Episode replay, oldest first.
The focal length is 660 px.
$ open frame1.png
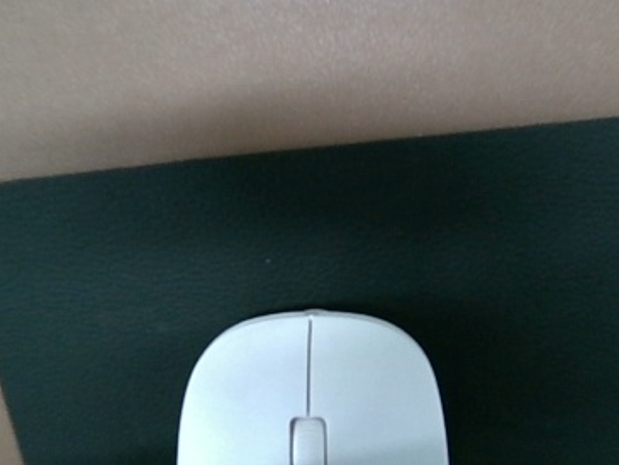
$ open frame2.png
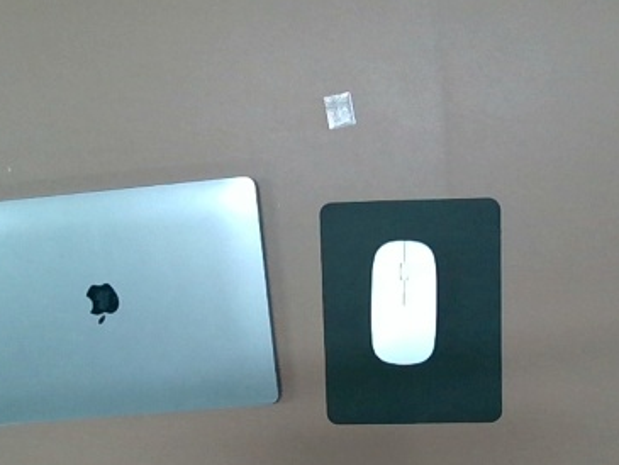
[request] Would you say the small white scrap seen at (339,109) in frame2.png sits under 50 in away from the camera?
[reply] Yes
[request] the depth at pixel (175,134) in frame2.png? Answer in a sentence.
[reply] It's about 24.5 in away.
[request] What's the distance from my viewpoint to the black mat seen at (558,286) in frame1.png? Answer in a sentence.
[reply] I'd estimate 5.7 in.
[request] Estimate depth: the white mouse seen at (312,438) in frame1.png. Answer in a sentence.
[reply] It's 5.3 in away.
